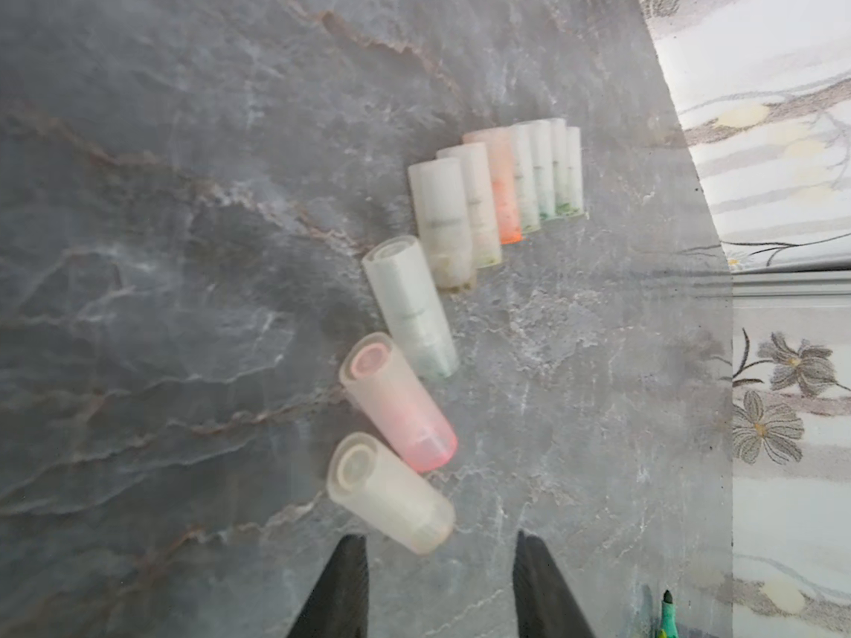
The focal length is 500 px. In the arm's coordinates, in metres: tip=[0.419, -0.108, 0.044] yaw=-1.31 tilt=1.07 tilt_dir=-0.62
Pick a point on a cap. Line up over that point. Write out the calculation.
Cap: at (372, 484)
Spot straight below the gripper: (315, 522)
Offset right in the image: about 0.010 m
Offset up in the image: about 0.008 m
Image right, in the arm's axes = (cos(yaw), sin(yaw)) = (cos(-1.31), sin(-1.31)) = (0.258, -0.966)
Image up, in the arm's axes = (-sin(yaw), cos(yaw)) = (0.966, 0.258)
Move = offset right * image right + offset up * image up = 0.010 * (0.258, -0.966) + 0.008 * (0.966, 0.258) = (0.010, -0.008) m
New position = tip + move = (0.419, -0.108) + (0.010, -0.008) = (0.429, -0.116) m
Distance to move = sqrt(0.010^2 + (-0.008)^2) = 0.013 m
Lined up before moving (within 0.02 m)? 0.013 < 0.02, so yes
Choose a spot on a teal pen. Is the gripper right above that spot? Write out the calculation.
Teal pen: at (669, 610)
Spot straight below the gripper: (315, 522)
Offset right in the image: about 0.301 m
Offset up in the image: about -0.131 m
Image right, in the arm's axes = (cos(yaw), sin(yaw)) = (cos(-1.31), sin(-1.31)) = (0.258, -0.966)
Image up, in the arm's axes = (-sin(yaw), cos(yaw)) = (0.966, 0.258)
Move = offset right * image right + offset up * image up = 0.301 * (0.258, -0.966) + (-0.131) * (0.966, 0.258) = (-0.049, -0.325) m
New position = tip + move = (0.419, -0.108) + (-0.049, -0.325) = (0.370, -0.433) m
Distance to move = sqrt((-0.049)^2 + (-0.325)^2) = 0.329 m
Lined up (within 0.02 m)? 0.329 >= 0.02, so no
